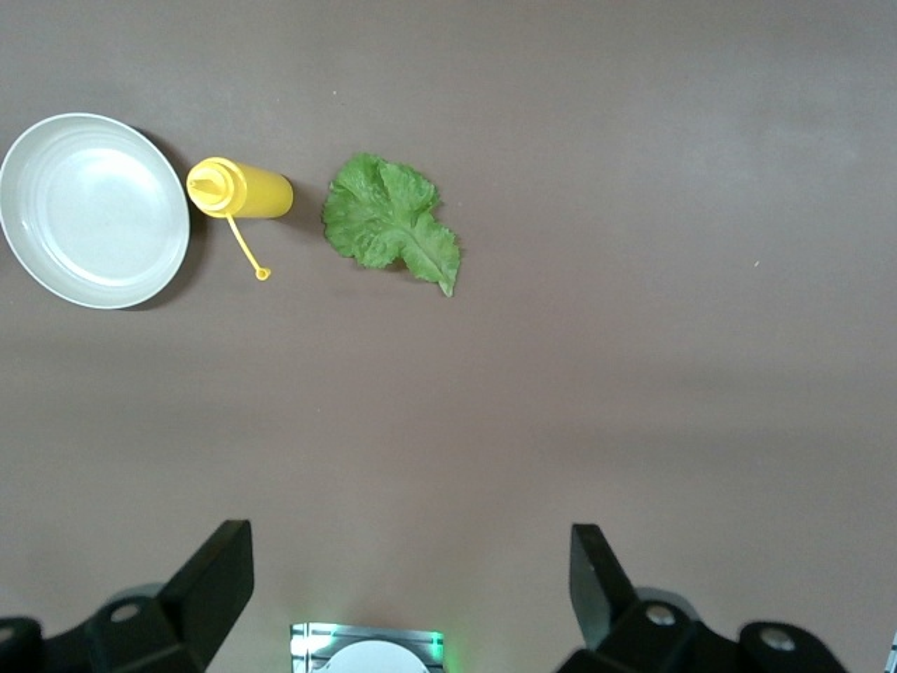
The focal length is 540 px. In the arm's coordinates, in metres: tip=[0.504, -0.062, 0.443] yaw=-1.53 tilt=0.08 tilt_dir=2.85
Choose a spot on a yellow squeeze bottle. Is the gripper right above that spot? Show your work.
Yellow squeeze bottle: at (241, 188)
Where the gripper would land: (448, 314)
Gap right in the picture ≈ -0.164 m
Gap up in the picture ≈ 0.127 m
Picture right, in the arm's axes = (cos(yaw), sin(yaw)) = (cos(-1.53), sin(-1.53)) = (0.041, -0.999)
Picture up, in the arm's axes = (-sin(yaw), cos(yaw)) = (0.999, 0.041)
Move = gap right × picture right + gap up × picture up = -0.164 × (0.041, -0.999) + 0.127 × (0.999, 0.041) = (0.120, 0.169) m
Target = tip + move = (0.504, -0.062) + (0.120, 0.169) = (0.624, 0.107) m
Distance to move = √(0.120² + 0.169²) = 0.207 m
Lined up (within 0.02 m)? 0.207 ≥ 0.02, so no
